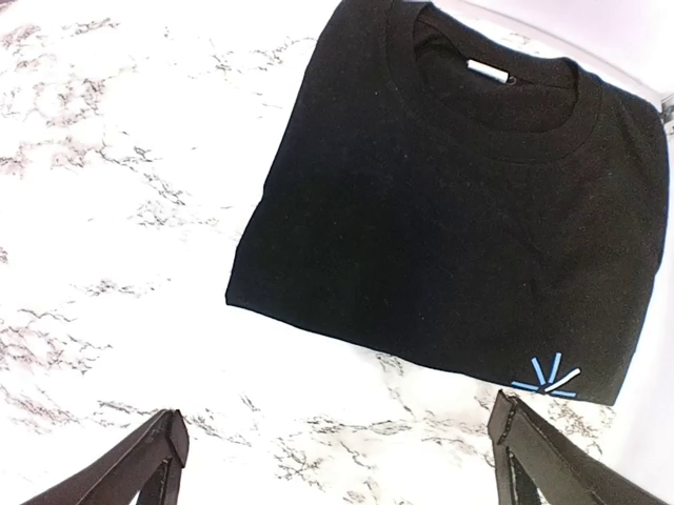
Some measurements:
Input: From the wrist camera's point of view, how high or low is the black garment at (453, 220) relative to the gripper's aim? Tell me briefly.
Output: Looks like 8 mm up.
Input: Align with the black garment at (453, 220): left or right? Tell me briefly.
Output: Right, that's it.
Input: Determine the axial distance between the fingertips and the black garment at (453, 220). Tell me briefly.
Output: Approx. 144 mm.
